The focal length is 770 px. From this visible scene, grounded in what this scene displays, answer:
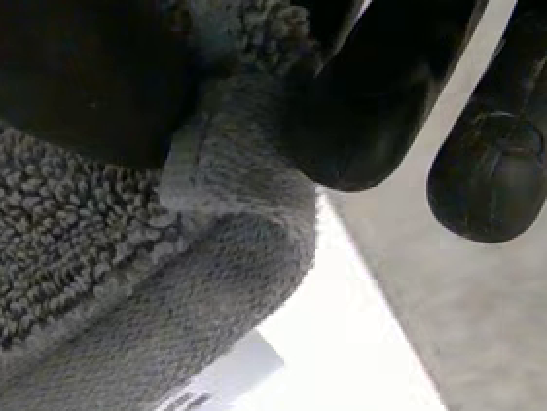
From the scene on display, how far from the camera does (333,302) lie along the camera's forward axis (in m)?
0.623

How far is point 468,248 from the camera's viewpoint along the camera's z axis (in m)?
0.661

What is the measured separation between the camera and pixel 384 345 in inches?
25.85

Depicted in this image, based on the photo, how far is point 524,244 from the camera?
2.095 ft

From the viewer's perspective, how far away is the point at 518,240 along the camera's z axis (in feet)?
2.098

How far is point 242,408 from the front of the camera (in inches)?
18.35

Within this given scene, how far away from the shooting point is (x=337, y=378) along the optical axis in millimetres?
572

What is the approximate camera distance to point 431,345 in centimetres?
69.5

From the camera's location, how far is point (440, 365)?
0.694 m
